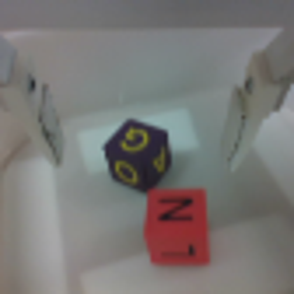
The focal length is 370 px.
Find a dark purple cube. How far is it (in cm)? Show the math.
Position in the image: (138, 152)
Endpoints: (128, 182), (147, 126)
Size in pixels = sqrt((147 - 128)^2 + (182 - 126)^2) = 59 px
Physical size ≈ 4.0 cm
Depth = focal length * physical size / size in pixels = 370 * 4.0 / 59 = 25.1 cm
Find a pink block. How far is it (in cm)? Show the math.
Position in the image: (176, 222)
Endpoints: (176, 190), (176, 264)
Size in pixels = 264 - 190 = 74 px
Physical size ≈ 4.2 cm
Depth = focal length * physical size / size in pixels = 370 * 4.2 / 74 = 21.0 cm
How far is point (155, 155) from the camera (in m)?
0.232
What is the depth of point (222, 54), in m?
0.302
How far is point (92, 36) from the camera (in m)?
0.279
